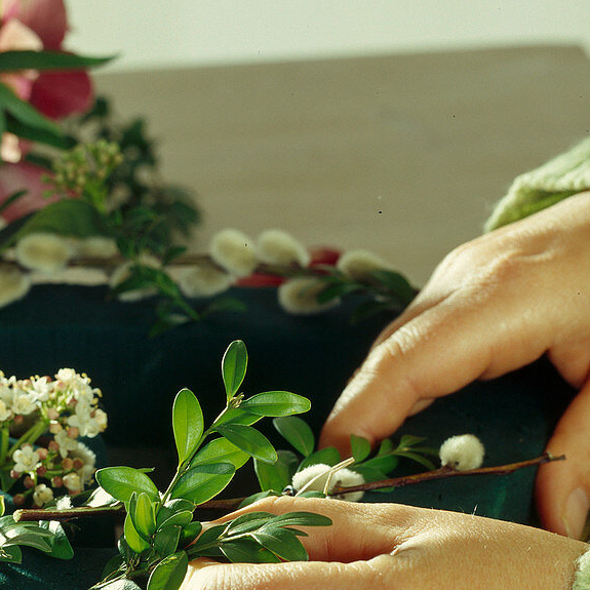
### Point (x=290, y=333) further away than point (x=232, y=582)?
Yes.

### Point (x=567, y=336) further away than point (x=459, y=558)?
Yes.

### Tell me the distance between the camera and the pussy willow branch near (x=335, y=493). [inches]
Approximately 16.8 in.

